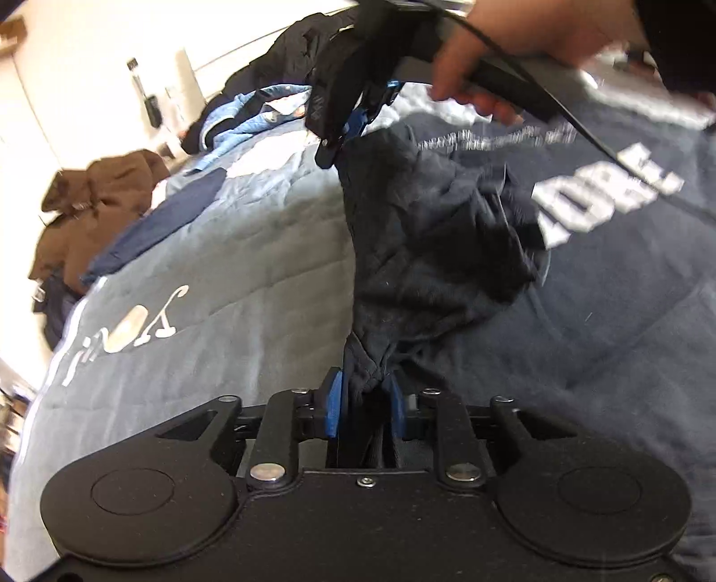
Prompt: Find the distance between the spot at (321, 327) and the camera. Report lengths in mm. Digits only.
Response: 214

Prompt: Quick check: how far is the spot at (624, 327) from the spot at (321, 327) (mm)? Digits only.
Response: 187

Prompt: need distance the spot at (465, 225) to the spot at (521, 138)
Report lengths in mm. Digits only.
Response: 220

